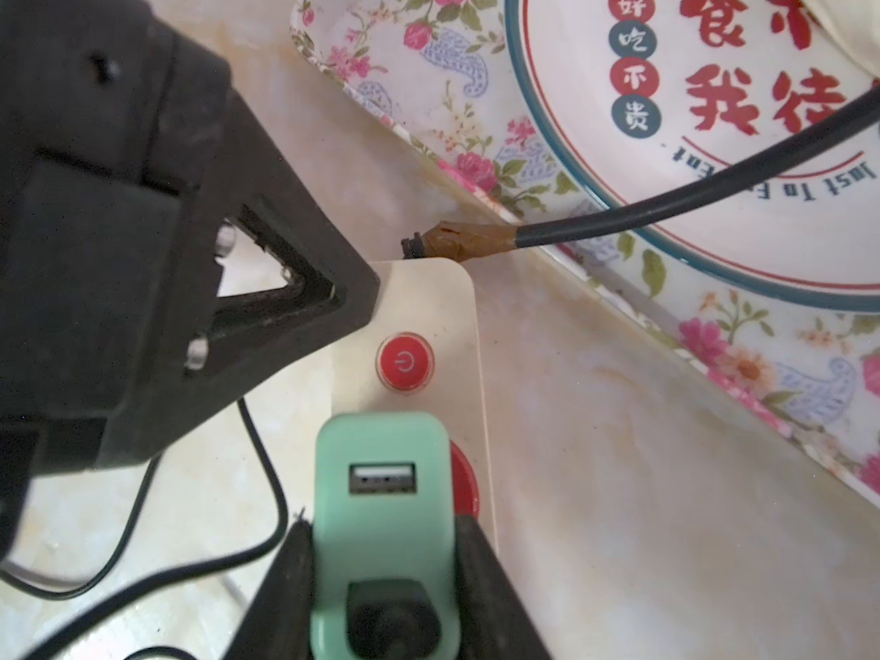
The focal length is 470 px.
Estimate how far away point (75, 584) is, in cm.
15.8
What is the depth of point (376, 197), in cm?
18.8
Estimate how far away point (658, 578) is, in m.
0.148
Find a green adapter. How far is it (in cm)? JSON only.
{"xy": [382, 455], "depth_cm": 9.4}
